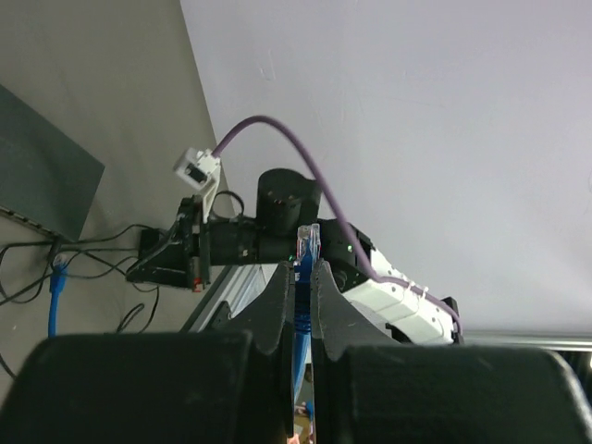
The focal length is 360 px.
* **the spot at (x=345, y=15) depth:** 0.657 meters
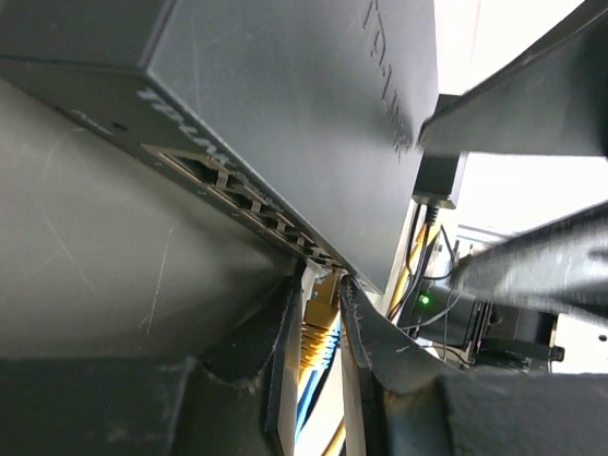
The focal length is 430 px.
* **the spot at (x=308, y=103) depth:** 0.072 meters
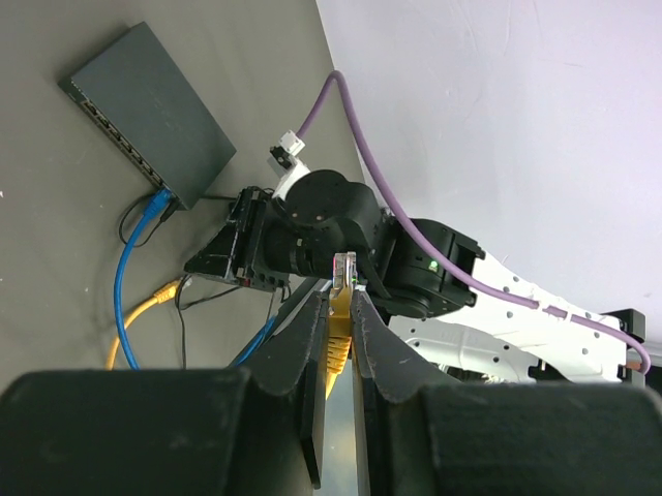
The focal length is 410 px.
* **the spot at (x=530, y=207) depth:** 0.710 meters
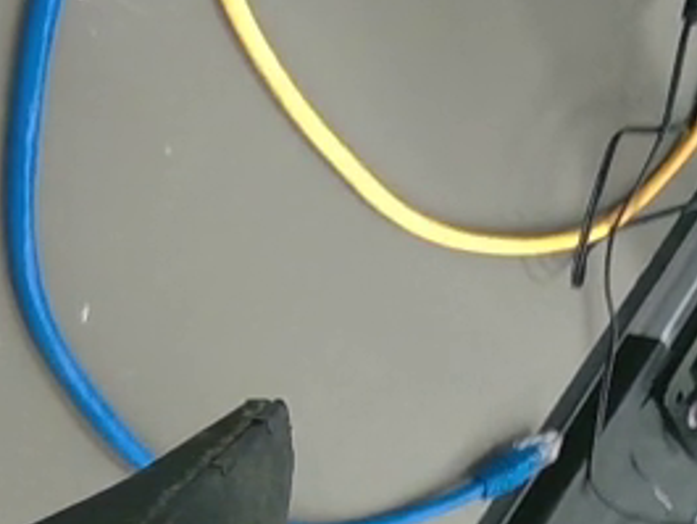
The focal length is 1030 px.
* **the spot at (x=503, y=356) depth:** 0.400 meters
